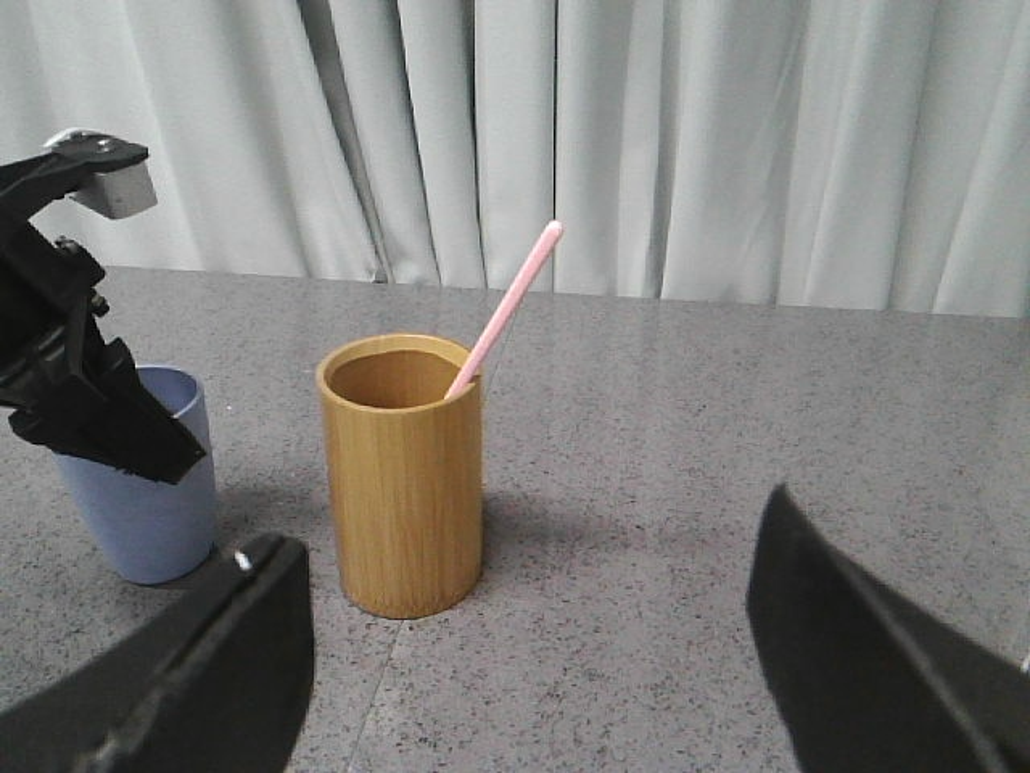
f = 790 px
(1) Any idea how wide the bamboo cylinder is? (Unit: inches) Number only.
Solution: 3.0
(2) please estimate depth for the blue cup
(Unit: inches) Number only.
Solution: 16.4
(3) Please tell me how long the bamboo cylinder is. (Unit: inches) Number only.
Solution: 5.9
